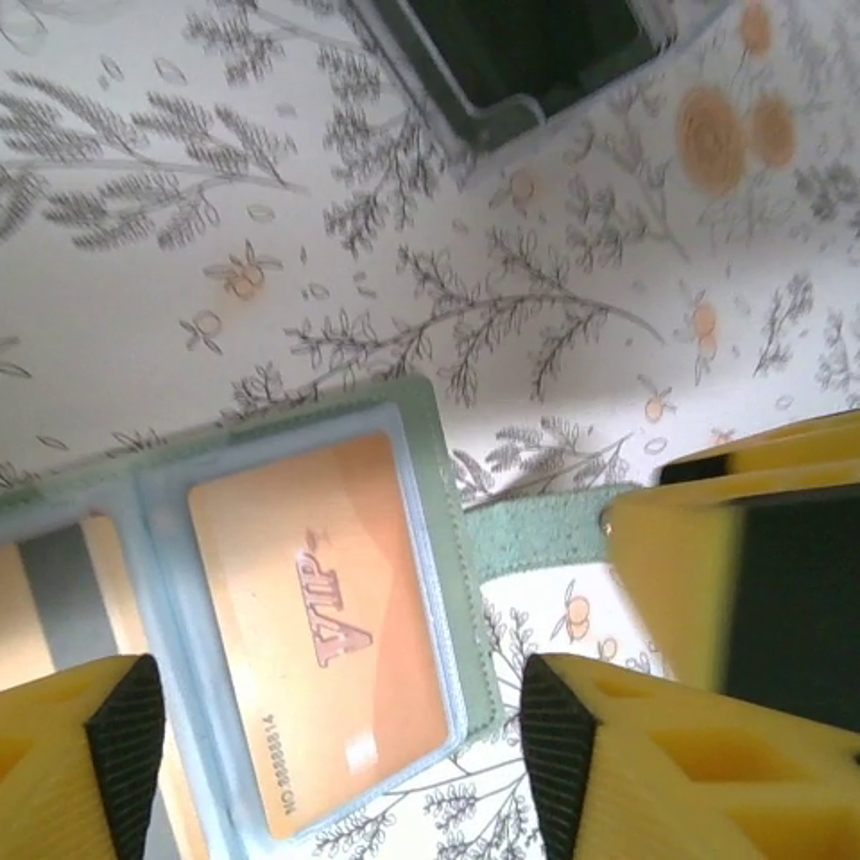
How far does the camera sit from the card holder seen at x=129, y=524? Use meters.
Estimated at 0.15 m.
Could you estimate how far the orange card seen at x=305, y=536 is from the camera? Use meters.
0.17 m.
